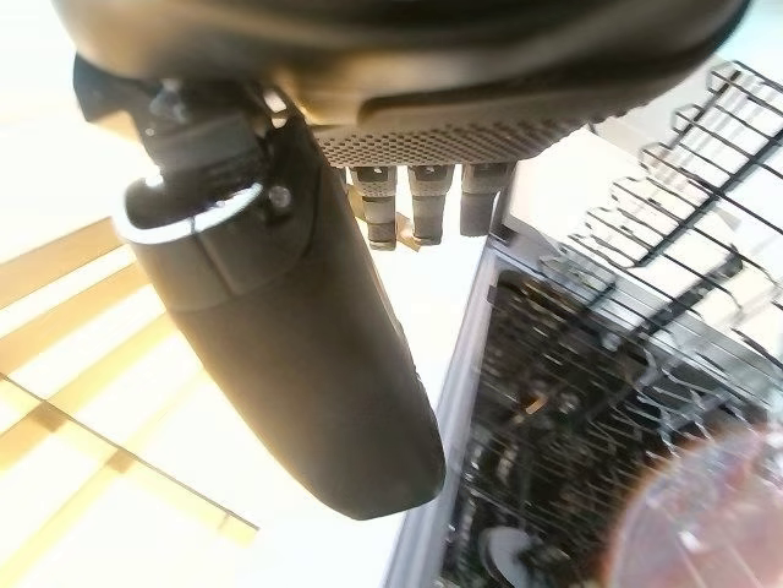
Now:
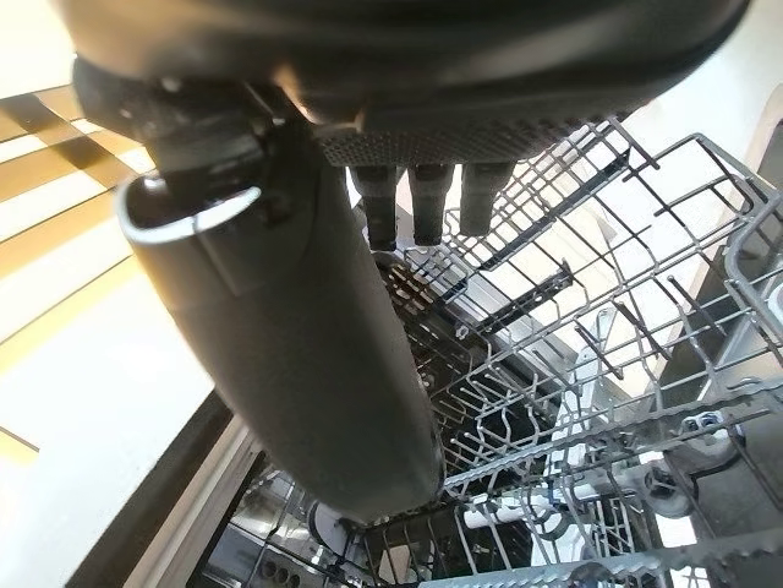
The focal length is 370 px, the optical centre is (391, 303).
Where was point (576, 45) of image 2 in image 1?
on the gripper
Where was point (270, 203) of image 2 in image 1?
on the gripper
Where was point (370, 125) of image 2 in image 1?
on the gripper
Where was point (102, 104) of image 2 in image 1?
on the gripper
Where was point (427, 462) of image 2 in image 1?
on the gripper
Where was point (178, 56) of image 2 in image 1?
on the gripper
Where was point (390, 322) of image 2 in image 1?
on the gripper
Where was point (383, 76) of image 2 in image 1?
on the gripper
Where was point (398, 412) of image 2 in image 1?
on the gripper
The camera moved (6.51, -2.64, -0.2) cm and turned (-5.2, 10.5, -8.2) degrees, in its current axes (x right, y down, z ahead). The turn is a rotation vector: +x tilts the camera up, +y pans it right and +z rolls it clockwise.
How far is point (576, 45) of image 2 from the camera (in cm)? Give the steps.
Match in image 1: it moves with the camera, so can't triangulate
Depth by eye ≈ 4.4 cm
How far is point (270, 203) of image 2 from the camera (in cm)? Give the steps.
Match in image 1: it moves with the camera, so can't triangulate
Depth by eye ≈ 5.3 cm
